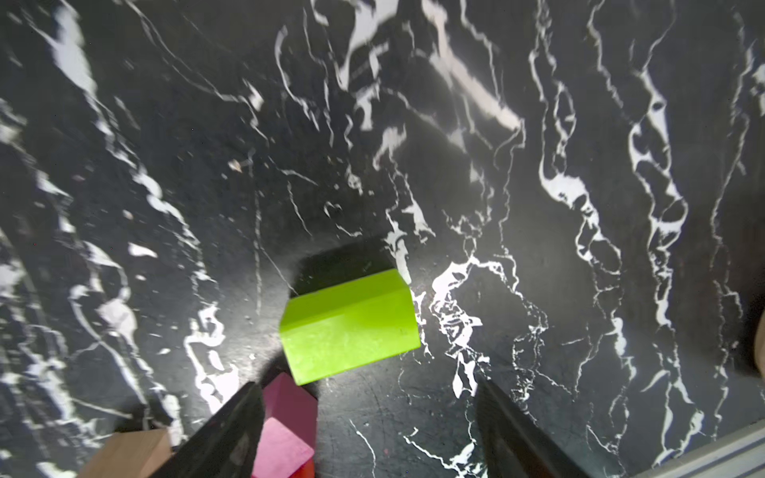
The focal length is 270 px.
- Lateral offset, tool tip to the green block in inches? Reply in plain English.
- Maybe 0.7 in to the left.
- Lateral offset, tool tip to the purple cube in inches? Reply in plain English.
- Maybe 1.8 in to the left.
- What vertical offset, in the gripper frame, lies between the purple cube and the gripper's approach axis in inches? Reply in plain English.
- Nudge it 1.8 in down.
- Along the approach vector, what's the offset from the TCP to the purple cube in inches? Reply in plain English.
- Roughly 0.5 in.
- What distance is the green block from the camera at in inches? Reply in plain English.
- That's 4.7 in.
